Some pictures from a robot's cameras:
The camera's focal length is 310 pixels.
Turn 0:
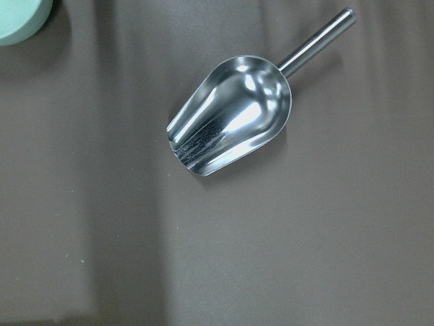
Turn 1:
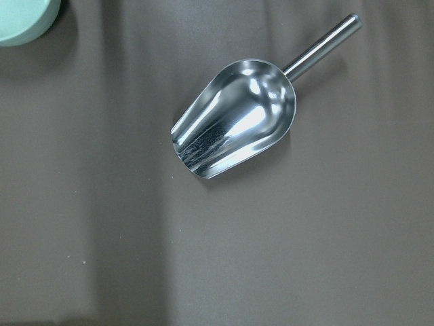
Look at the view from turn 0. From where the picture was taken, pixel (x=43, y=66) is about 37 centimeters away.
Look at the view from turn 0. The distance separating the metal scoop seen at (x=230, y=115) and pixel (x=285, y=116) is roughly 6 centimeters.
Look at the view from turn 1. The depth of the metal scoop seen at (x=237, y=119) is 34 centimeters.
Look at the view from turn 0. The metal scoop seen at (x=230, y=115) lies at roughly 34 centimeters from the camera.
